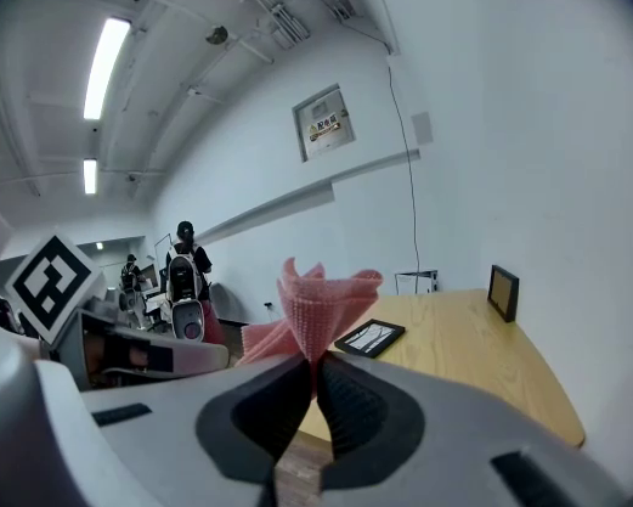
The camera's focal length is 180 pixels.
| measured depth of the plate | Can't see any plate |
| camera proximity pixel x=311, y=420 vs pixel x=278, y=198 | Pixel x=311, y=420 |
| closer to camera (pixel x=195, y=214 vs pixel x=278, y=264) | Pixel x=278, y=264 |
